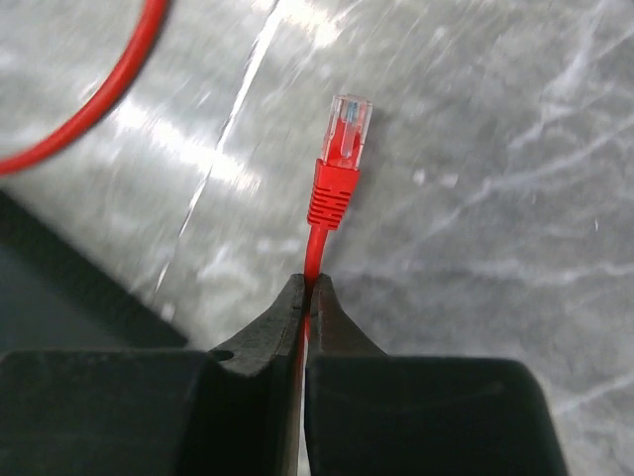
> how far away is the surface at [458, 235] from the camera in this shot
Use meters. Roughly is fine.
About 0.15m
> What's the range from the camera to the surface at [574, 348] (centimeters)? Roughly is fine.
About 16cm
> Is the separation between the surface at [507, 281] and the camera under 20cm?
Yes
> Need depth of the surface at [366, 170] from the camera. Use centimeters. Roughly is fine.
About 14cm
